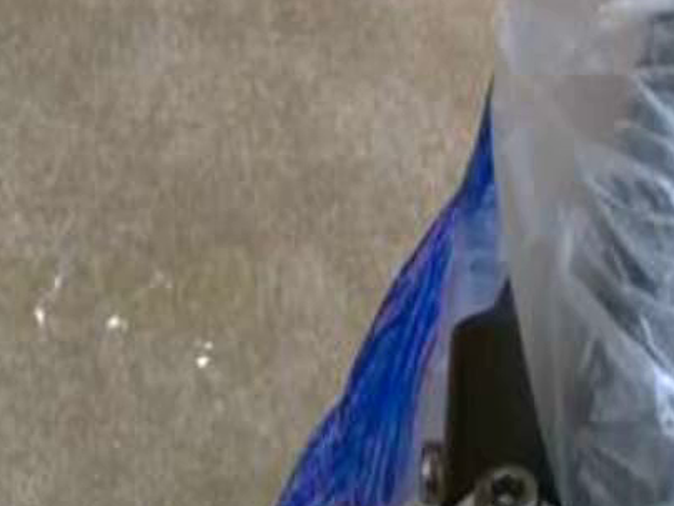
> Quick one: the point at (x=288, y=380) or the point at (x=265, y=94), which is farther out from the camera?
The point at (x=265, y=94) sits farther back.
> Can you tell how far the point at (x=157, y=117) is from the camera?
Estimated at 59.5 centimeters.
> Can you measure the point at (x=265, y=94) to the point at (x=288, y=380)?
Roughly 18.5 centimeters in a straight line.
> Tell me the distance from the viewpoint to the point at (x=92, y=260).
The point at (x=92, y=260) sits about 53.1 centimeters away.
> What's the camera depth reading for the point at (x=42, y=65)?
It's 59.2 centimeters away.
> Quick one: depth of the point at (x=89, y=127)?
Somewhere near 57.7 centimeters.
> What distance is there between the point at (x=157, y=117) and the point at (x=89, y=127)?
The distance is about 4.4 centimeters.
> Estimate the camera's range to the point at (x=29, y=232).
Looks like 53.0 centimeters.
